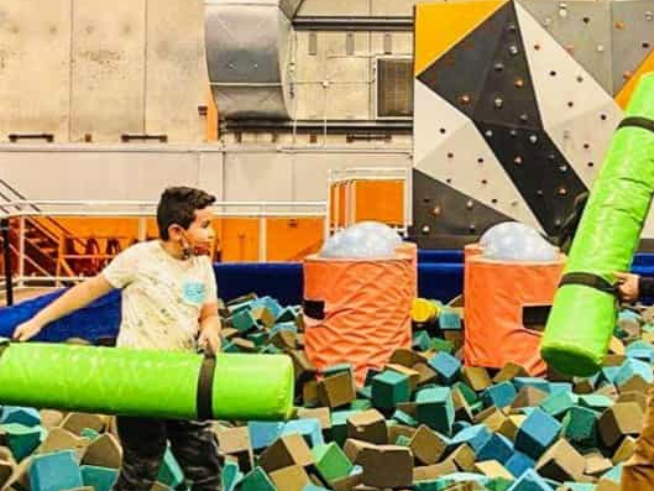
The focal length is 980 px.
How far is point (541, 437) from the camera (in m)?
3.807
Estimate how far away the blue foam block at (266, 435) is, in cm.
388.5
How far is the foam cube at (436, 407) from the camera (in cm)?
419.3
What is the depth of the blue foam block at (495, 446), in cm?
374.8
